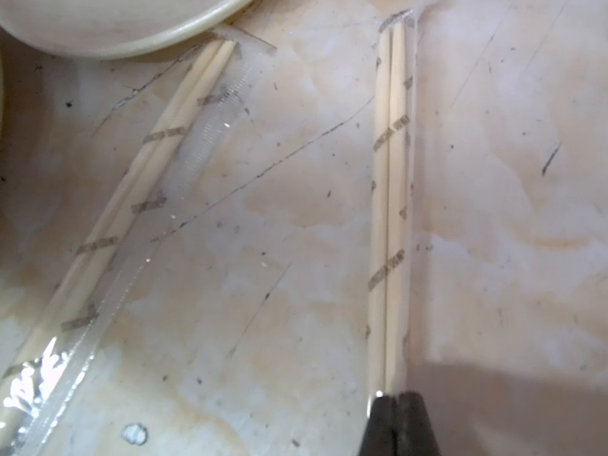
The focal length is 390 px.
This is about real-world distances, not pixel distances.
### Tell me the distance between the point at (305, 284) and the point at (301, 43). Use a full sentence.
The direct distance between the point at (305, 284) and the point at (301, 43) works out to 77 mm.

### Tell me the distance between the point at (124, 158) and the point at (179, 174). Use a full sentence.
The direct distance between the point at (124, 158) and the point at (179, 174) works out to 23 mm.

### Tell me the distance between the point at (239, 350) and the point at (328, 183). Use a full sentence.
The direct distance between the point at (239, 350) and the point at (328, 183) works out to 53 mm.

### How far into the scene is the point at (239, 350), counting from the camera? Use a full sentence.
The distance between the camera and the point at (239, 350) comes out to 123 mm.

